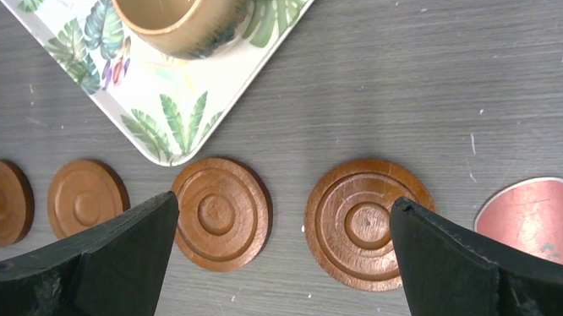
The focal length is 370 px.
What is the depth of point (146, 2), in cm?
28.9
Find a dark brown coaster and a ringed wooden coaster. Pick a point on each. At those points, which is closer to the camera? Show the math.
Dark brown coaster: at (1, 198), depth ≈ 44.8 cm
Ringed wooden coaster: at (359, 189), depth ≈ 30.1 cm
Depths: 30.1 < 44.8
Closer to the camera: ringed wooden coaster
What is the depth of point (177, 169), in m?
0.369
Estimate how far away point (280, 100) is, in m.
0.329
